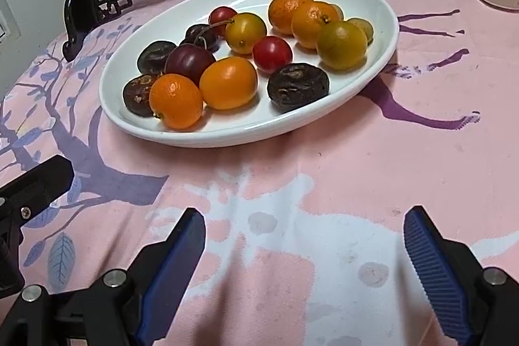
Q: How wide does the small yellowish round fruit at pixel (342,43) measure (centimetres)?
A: My estimate is 3.6 centimetres.
